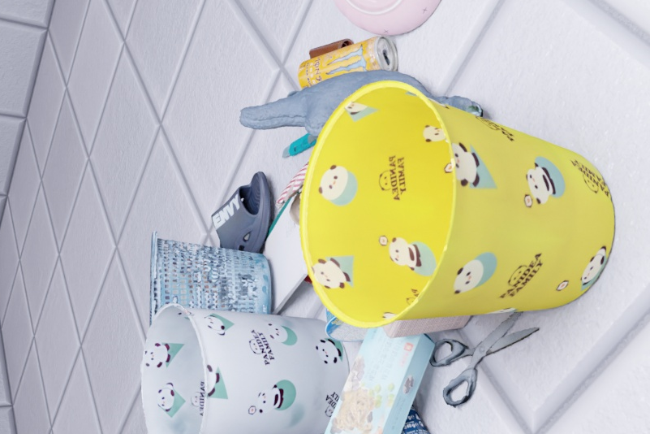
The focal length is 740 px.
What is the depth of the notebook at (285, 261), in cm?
122.2
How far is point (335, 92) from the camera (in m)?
0.96
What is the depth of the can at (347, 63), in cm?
109.0
